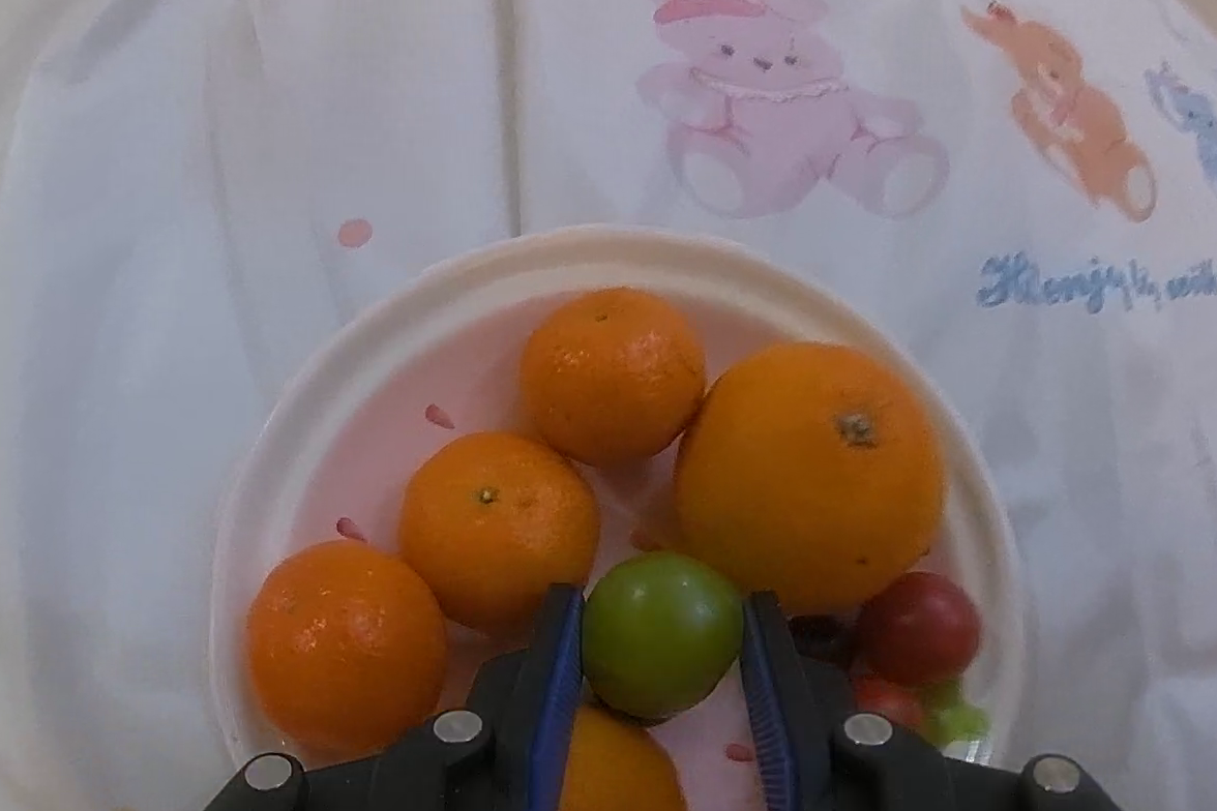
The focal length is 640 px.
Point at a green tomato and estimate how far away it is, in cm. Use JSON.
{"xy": [663, 621], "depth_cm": 11.1}
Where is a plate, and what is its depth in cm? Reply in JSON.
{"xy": [416, 373], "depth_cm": 14.5}
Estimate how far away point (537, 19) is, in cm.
19.2
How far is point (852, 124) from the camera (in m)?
0.207
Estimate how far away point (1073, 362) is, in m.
0.190
